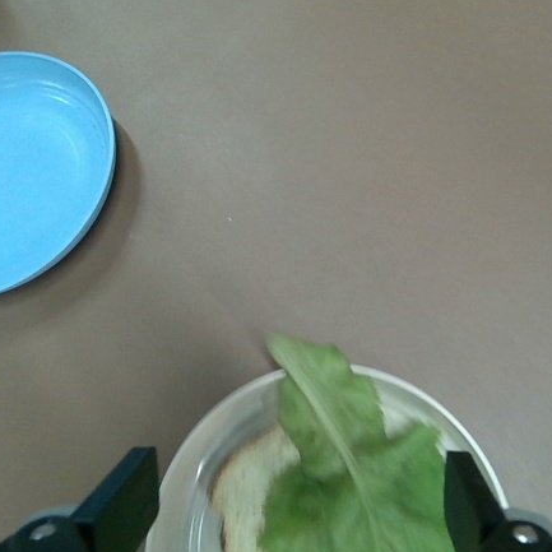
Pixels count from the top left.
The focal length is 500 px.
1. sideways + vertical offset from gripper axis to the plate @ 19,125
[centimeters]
Left 24 cm and up 16 cm.
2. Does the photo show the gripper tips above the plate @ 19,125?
No.
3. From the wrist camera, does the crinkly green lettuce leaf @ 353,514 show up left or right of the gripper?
Right.
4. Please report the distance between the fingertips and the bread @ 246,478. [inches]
5 in.
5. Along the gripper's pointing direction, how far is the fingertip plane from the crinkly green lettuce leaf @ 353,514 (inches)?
3 in.
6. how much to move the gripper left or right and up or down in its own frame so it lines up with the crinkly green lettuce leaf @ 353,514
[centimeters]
Right 2 cm and down 7 cm.
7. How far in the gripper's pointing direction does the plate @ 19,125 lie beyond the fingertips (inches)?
9 in.
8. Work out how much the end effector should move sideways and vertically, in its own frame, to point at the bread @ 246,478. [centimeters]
Left 4 cm and down 7 cm.
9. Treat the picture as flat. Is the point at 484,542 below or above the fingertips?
Below.
